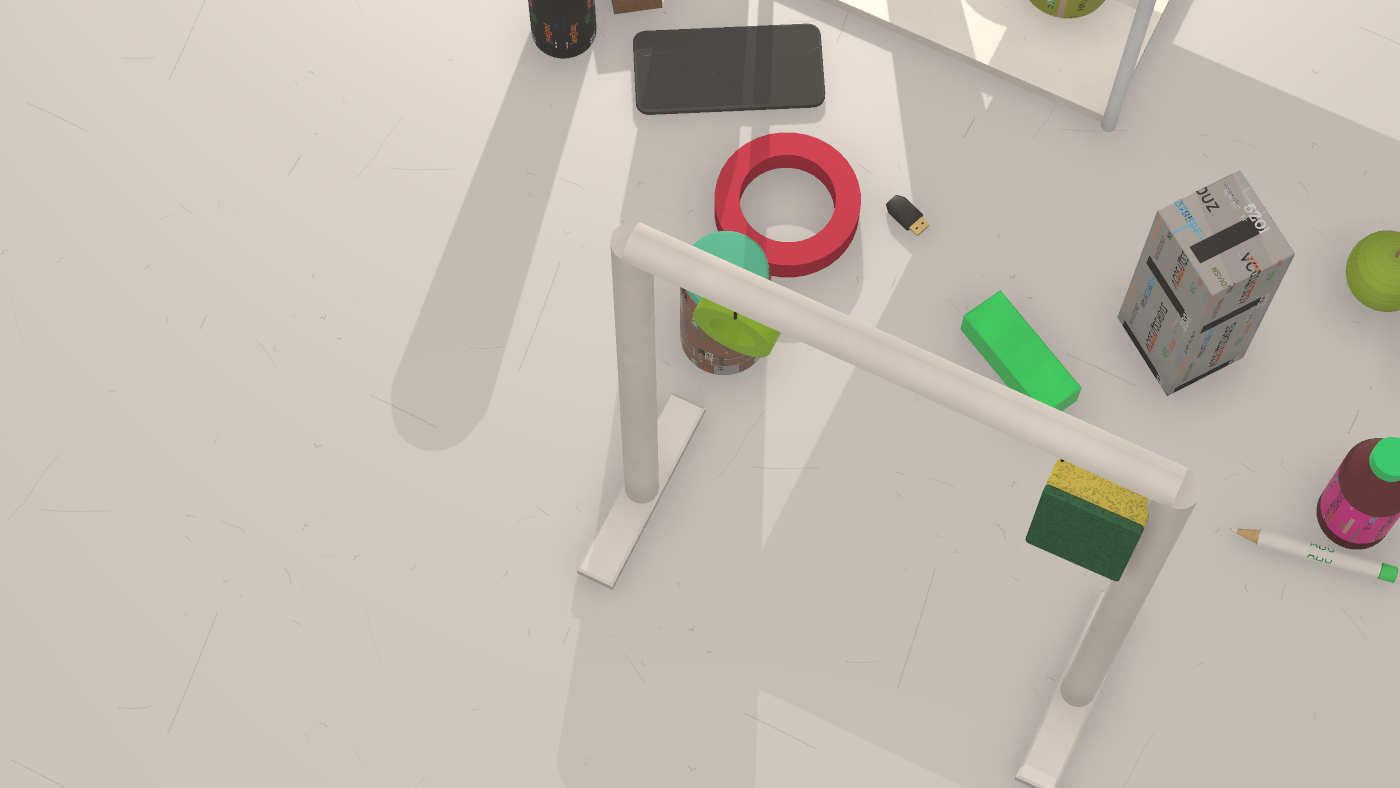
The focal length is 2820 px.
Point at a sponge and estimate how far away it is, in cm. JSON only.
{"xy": [1088, 520], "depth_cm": 170.9}
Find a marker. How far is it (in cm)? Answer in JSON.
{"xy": [1320, 554], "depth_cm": 212.7}
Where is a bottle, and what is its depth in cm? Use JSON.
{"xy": [1363, 495], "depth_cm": 205.4}
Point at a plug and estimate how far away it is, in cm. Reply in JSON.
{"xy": [906, 214], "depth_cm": 222.8}
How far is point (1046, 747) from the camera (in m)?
2.072
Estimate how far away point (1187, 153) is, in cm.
226.0
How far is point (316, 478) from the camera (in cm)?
215.7
